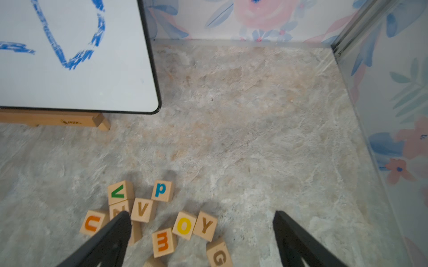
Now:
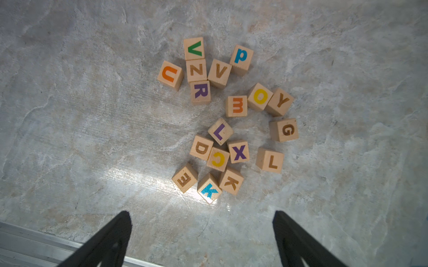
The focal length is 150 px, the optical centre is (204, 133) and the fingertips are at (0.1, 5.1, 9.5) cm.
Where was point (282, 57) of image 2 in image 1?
[205, 175]
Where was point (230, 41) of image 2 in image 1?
[157, 171]
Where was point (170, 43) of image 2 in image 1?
[102, 185]
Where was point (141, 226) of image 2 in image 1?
out of view
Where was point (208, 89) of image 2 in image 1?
[132, 230]
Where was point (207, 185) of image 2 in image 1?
out of view
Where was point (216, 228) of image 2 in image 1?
out of view
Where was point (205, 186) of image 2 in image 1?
out of view
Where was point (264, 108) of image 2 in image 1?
[189, 237]
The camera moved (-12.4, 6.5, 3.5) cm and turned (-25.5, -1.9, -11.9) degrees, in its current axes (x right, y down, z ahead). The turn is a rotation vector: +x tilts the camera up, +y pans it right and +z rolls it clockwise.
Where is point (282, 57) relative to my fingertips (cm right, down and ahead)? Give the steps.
Match in image 1: (205, 175)
Lens distortion: small
With the camera's turn undone = (205, 175) rotated by (25.5, 1.9, 11.9) degrees = (208, 107)
Disparity in x = 208 - 282 = -74 px
Pixels from centre = 208 - 204 = 4 px
Depth = (focal length * move right - pixels from centre * move ahead) / disparity = (150 * (-12.4) - 4 * 3.5) / (-74) = (-1860 - 14) / (-74) = -1874 / (-74) = 25.3 cm
Right of the camera ≈ 13.2 cm
Down from the camera ≈ -11.9 cm
Offset = (right, down, depth) - fingertips = (13.2, -11.9, 25.3) - (0.1, 5.1, 9.5) = (13.1, -17.0, 15.8) cm
Would the fingertips close on that exact spot? no
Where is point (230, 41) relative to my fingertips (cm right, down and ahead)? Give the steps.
Match in image 1: (157, 171)
Lens distortion: small
With the camera's turn undone = (157, 171) rotated by (25.5, 1.9, 11.9) degrees = (163, 93)
Disparity in x = 163 - 230 = -67 px
Pixels from centre = 163 - 204 = -41 px
Depth = (focal length * move right - pixels from centre * move ahead) / disparity = (150 * (-12.4) - (-41) * 3.5) / (-67) = (-1860 - (-143.5)) / (-67) = -1716.5 / (-67) = 25.6 cm
Right of the camera ≈ 4.5 cm
Down from the camera ≈ -14.6 cm
Offset = (right, down, depth) - fingertips = (4.5, -14.6, 25.6) - (0.1, 5.1, 9.5) = (4.4, -19.7, 16.1) cm
Would the fingertips close on that exact spot? no
